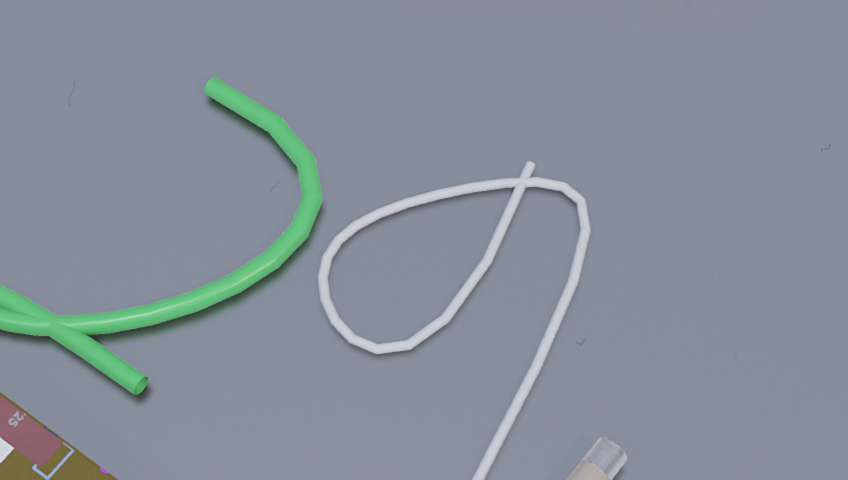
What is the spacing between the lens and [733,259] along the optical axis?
0.553 meters

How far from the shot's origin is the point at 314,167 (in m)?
0.566

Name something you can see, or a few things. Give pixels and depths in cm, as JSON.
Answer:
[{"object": "battery", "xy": [600, 462], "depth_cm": 50.8}]

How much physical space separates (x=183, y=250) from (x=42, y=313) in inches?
1.96

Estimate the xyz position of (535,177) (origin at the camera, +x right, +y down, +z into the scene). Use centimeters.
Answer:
(3.7, -2.1, 56.6)

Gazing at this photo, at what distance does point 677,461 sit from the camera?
519 mm

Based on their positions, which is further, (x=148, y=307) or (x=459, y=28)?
(x=459, y=28)

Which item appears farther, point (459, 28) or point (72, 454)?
point (459, 28)

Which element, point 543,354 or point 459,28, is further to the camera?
point 459,28

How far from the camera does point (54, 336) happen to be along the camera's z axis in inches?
21.19

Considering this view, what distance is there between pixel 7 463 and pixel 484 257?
0.532 ft

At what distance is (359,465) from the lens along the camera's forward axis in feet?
1.706

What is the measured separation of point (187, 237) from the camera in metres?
0.561

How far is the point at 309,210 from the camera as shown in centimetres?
55.7

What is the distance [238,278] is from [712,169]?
0.161 m

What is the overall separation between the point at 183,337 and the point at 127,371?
0.074ft

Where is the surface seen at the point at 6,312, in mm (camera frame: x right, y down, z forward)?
(-132, 23, 541)

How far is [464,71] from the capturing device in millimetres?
591
